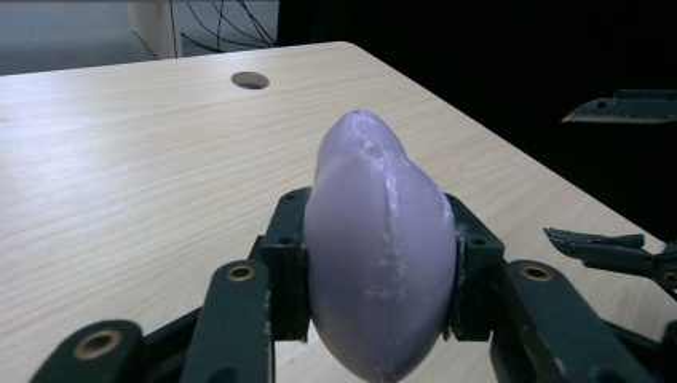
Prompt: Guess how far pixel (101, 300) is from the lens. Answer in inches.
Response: Around 8.6 inches.

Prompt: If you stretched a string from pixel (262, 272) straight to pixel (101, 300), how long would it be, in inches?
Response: Around 8.2 inches.

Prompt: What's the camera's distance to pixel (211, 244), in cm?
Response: Around 26.7 centimetres.

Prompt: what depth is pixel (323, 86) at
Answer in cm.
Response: Around 50.5 centimetres.

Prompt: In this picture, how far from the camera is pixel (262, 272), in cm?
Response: Around 6.9 centimetres.

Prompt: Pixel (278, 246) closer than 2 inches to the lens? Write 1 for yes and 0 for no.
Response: 0

